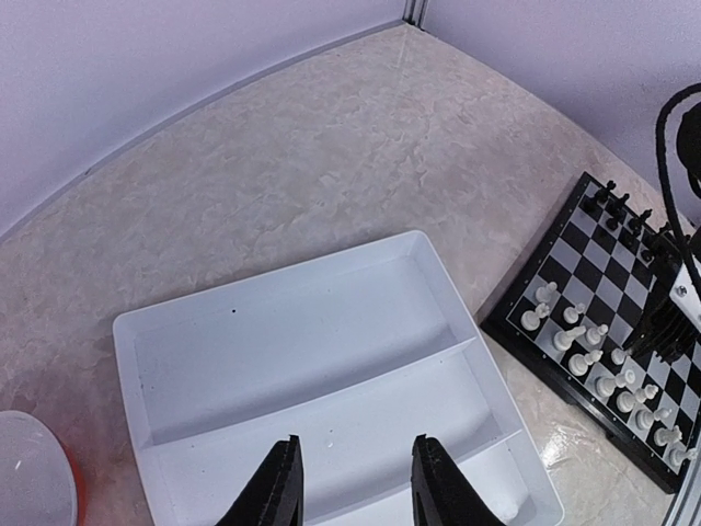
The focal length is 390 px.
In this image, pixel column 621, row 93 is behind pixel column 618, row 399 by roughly twenty-one centimetres.
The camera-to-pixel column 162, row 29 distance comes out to thirty-five centimetres.
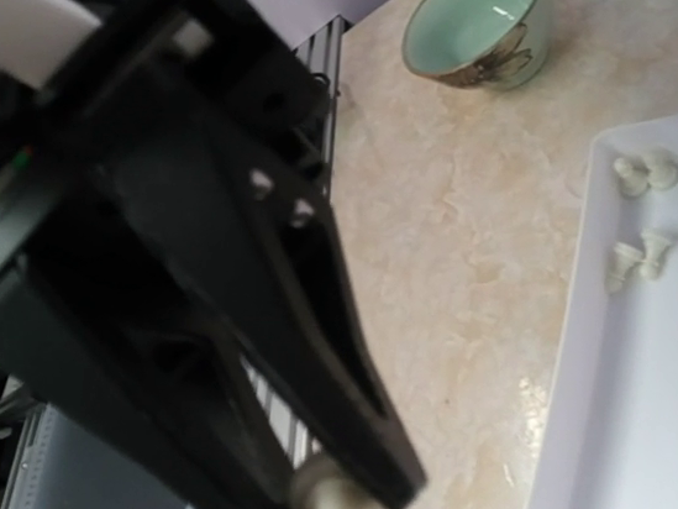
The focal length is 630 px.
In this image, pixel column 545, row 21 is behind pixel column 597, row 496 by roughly twelve centimetres.
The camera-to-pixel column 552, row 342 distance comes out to thirty-two centimetres.
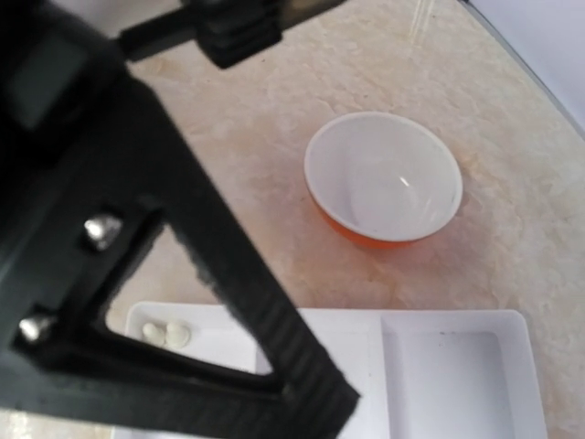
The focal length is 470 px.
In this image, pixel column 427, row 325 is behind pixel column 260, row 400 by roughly twenty-two centimetres.
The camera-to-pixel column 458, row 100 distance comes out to forty-six centimetres.
